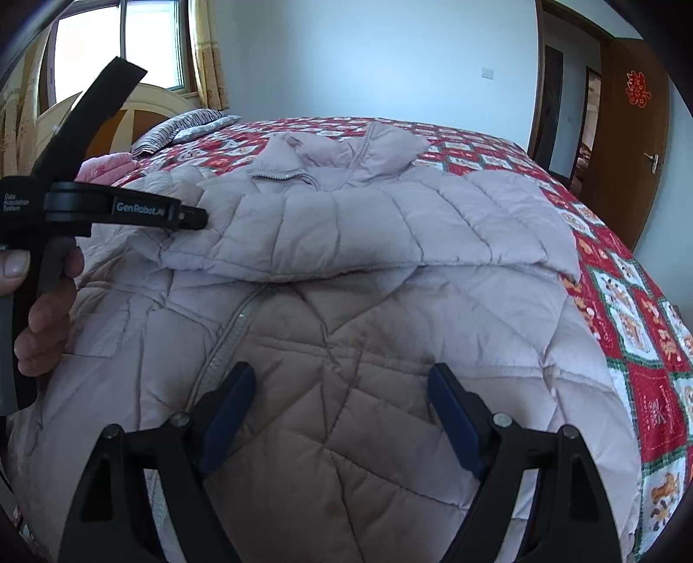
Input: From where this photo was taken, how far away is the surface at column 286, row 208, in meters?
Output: 0.205 meters
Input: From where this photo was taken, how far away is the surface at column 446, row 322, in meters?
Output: 0.128 meters
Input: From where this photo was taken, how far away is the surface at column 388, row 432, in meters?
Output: 0.096 meters
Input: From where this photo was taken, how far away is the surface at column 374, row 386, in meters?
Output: 0.112 meters
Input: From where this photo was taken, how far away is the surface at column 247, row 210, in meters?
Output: 0.203 meters
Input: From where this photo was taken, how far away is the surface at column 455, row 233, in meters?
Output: 0.155 meters
